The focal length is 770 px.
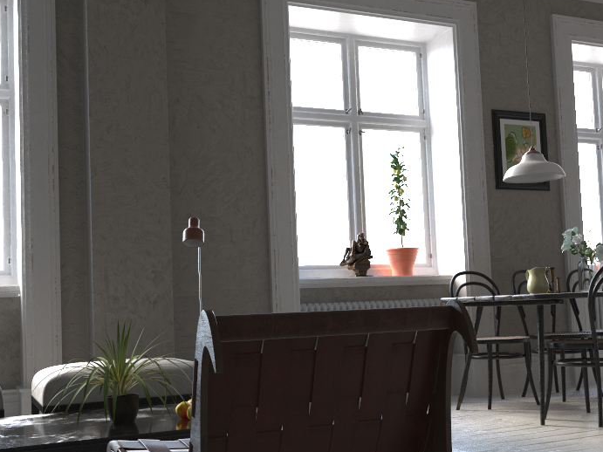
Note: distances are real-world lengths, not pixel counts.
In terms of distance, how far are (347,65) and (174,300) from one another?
2.34 meters

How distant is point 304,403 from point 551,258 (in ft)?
16.5

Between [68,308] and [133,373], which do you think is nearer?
[133,373]

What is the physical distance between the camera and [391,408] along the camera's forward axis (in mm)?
1487

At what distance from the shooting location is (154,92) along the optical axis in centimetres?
468

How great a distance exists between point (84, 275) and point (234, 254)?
951 mm

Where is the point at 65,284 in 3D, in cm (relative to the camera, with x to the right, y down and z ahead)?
(-139, 34, 454)

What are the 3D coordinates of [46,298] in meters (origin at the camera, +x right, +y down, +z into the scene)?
(-1.47, 0.42, 4.46)

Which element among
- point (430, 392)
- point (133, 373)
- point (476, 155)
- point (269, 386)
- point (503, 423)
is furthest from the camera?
point (476, 155)

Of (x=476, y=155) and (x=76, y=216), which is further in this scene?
(x=476, y=155)

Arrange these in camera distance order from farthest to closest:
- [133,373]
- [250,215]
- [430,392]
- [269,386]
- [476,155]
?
[476,155] > [250,215] > [133,373] > [430,392] > [269,386]

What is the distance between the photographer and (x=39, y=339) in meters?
4.42

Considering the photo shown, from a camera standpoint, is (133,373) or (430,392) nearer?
(430,392)

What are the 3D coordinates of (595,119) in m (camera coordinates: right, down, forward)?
(2.62, -0.94, 6.92)

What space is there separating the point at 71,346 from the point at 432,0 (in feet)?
11.7

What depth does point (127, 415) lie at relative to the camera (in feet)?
9.59

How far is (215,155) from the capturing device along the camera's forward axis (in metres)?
5.01

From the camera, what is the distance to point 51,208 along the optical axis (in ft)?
14.9

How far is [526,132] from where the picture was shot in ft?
19.9

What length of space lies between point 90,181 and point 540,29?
383 centimetres

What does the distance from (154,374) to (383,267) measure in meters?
2.65

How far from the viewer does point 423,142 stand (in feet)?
20.2

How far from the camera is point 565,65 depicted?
6.28 m
